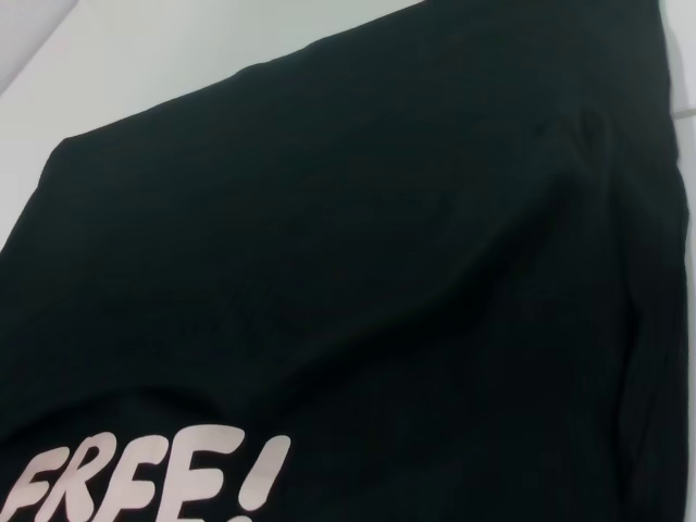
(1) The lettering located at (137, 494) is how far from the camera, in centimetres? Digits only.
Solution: 30.5
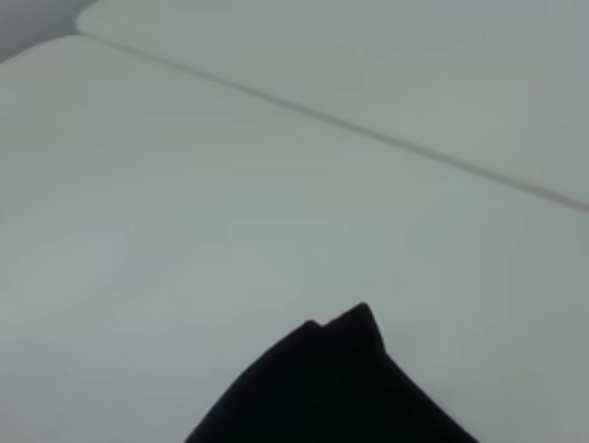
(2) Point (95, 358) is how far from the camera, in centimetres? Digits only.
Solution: 51.8
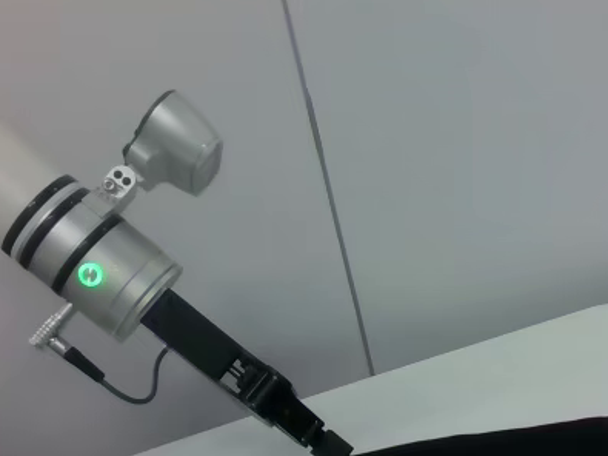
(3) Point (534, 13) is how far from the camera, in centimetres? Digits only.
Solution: 78.4
